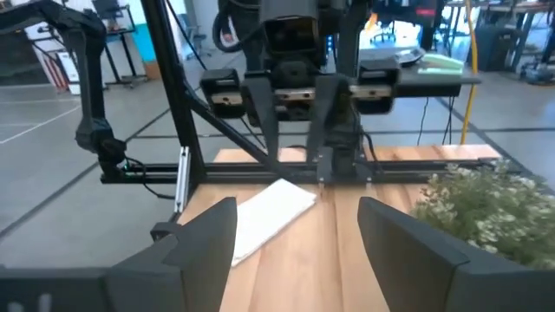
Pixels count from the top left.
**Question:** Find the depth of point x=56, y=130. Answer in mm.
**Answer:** 3758

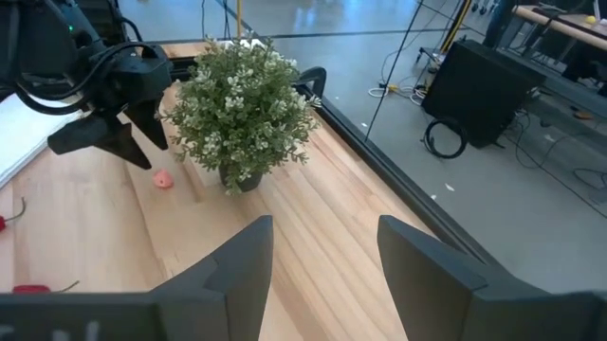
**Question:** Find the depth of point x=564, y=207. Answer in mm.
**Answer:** 2080

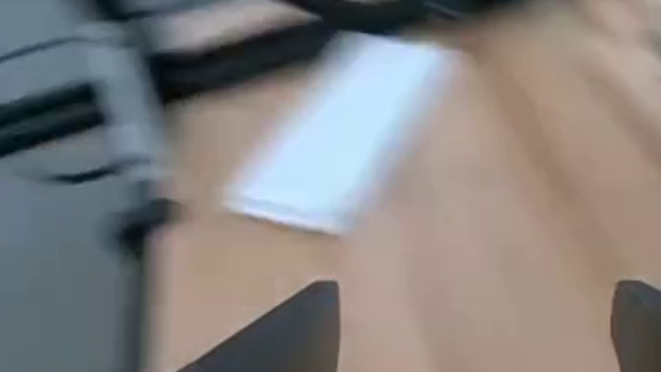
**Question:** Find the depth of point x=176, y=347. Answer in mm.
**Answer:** 481

